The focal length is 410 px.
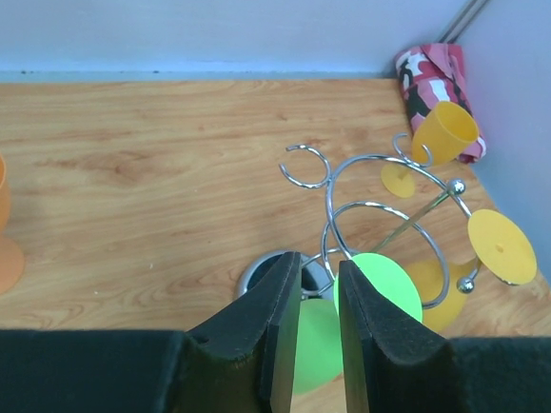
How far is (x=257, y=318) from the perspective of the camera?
0.09m

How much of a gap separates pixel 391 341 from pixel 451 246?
689 millimetres

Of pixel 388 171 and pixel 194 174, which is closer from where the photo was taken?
pixel 194 174

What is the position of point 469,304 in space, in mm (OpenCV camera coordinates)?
(319, 161, 642)

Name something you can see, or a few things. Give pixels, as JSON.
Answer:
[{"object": "green wine glass", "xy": [379, 283]}]

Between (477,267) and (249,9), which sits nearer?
(477,267)

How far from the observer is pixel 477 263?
0.33 m

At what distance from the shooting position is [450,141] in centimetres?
58.7

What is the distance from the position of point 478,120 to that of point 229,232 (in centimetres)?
64.7

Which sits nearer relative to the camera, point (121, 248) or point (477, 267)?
point (477, 267)

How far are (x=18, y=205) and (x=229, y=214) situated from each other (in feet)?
0.79

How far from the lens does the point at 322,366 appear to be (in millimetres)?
353

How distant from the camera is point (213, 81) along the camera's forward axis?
0.70 metres

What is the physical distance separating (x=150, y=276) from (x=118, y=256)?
43 mm

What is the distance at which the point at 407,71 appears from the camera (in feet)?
2.83

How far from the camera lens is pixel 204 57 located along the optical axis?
695 mm

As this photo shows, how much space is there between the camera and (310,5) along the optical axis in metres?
0.69

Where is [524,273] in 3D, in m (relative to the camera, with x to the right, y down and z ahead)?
(0.215, 0.058, 0.331)
